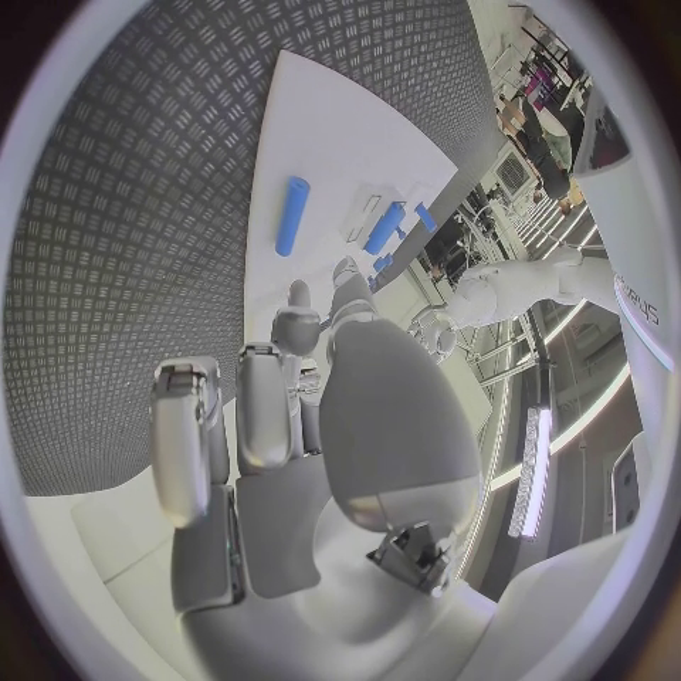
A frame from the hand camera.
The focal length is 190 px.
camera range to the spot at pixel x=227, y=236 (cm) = 11
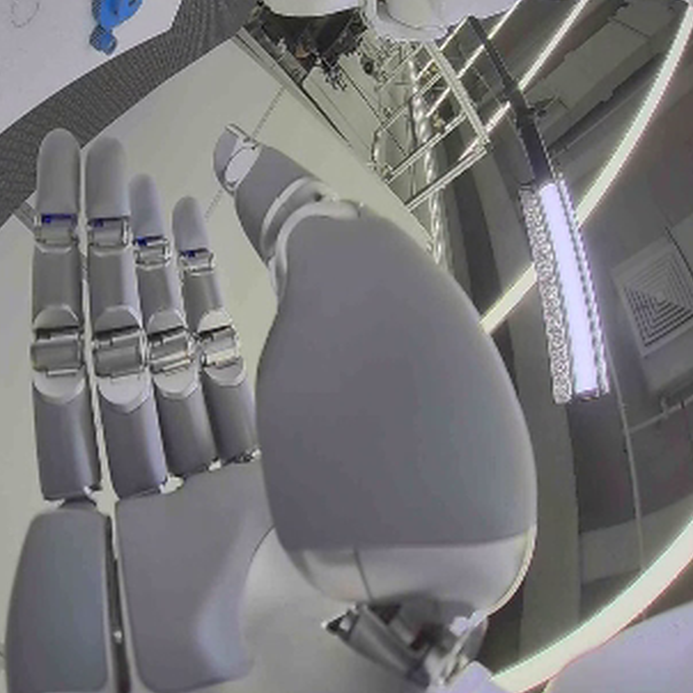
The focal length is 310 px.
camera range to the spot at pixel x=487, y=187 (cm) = 267
